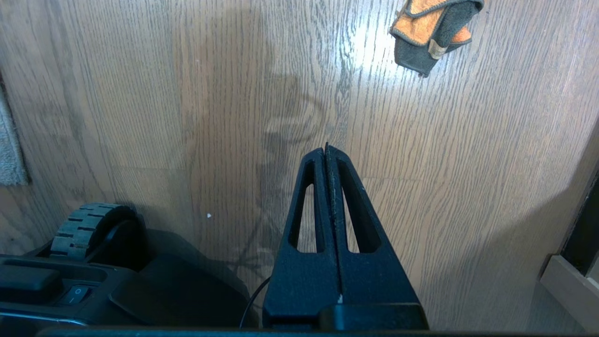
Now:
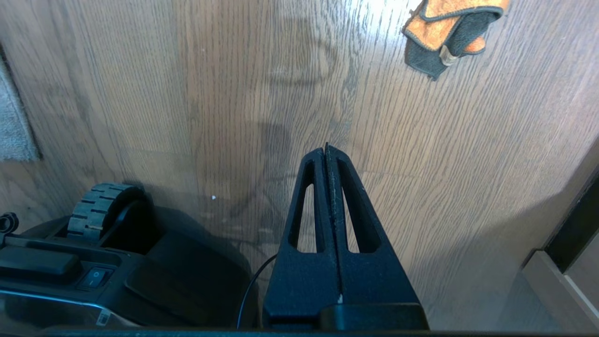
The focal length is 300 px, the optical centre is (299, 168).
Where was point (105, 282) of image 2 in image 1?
[88, 297]
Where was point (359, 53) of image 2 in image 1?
[350, 55]
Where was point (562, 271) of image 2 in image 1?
[584, 274]
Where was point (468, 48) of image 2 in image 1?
[455, 39]
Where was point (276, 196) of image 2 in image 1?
[274, 210]
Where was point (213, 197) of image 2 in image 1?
[208, 215]
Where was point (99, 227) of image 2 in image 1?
[85, 246]
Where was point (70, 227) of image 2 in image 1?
[53, 247]
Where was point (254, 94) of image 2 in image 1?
[249, 102]
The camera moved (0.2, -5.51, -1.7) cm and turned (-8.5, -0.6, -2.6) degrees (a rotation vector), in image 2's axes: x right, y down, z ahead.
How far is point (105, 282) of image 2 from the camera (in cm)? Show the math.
Match in image 1: (88, 297)
Lens distortion: small
Without the rotation = (88, 297) rotated by (8.5, 0.6, 2.6) degrees = (98, 237)
Shift in y = 237 - 282 = -45 px
Pixels from centre = 237 - 168 = 69 px
Depth = (focal length · move down - pixels from centre · move ahead) / shift = (300 · (-5.51) - 69 · (-1.7)) / (-45) = (-1653 - (-117.3)) / (-45) = -1535.7 / (-45) = 34.1 cm
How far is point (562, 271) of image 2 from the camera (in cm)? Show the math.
Match in image 1: (584, 274)
Lens distortion: too large to triangulate
Depth ≈ 47.3 cm
